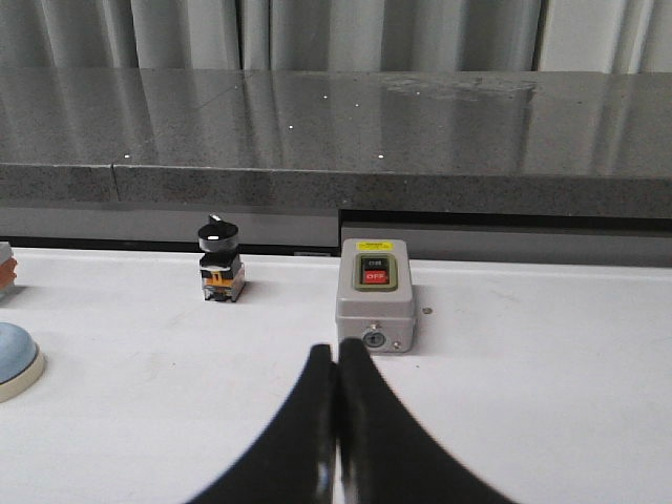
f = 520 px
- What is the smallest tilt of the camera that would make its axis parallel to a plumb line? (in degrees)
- ~62 deg
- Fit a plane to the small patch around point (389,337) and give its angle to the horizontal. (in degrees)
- ~88 deg
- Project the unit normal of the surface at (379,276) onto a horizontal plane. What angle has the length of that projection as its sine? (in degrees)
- ~2 deg
